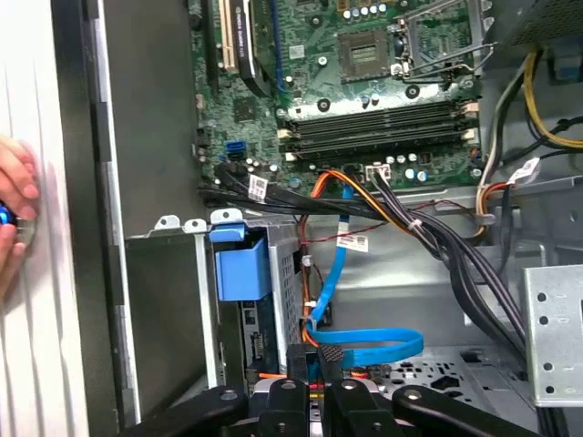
Q: I'm wondering how far the spot at pixel x=182, y=342 is from the spot at pixel x=85, y=131. I need it in m.
A: 0.170 m.
Q: the spot at pixel x=256, y=262 vs the spot at pixel x=331, y=166, which is further away
A: The spot at pixel x=331, y=166.
Q: The spot at pixel x=515, y=405 from the spot at pixel x=438, y=280, distance, in m?
A: 0.111 m.
Q: Which is further into the scene, the spot at pixel x=182, y=342 or the spot at pixel x=515, y=405?
A: The spot at pixel x=182, y=342.
